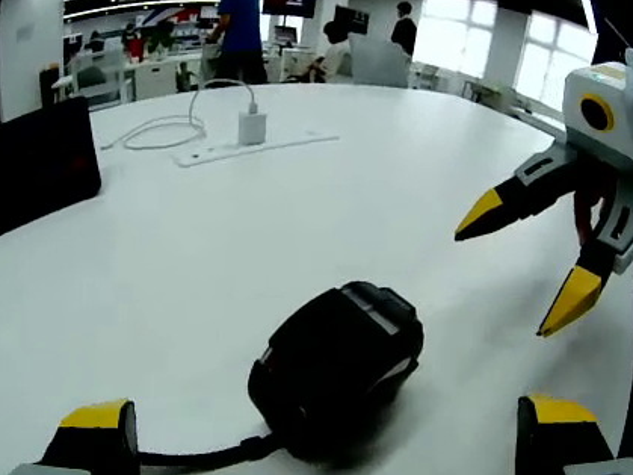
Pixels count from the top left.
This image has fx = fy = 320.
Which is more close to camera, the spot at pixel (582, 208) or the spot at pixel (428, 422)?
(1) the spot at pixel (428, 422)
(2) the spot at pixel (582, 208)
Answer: 1
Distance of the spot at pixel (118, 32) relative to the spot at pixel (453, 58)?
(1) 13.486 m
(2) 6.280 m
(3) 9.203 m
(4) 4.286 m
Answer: 2
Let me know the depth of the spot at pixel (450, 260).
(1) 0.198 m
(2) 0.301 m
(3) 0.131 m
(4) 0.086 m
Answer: 2
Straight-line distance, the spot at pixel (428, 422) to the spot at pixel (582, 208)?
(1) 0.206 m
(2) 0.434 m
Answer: 1
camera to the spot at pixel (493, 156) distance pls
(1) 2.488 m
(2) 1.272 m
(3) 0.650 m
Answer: 3
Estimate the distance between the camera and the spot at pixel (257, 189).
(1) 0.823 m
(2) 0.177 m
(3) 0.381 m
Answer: 3
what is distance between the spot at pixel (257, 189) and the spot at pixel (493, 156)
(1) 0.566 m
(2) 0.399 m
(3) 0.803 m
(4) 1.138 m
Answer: 1
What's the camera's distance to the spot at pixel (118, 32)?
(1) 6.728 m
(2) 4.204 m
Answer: 2
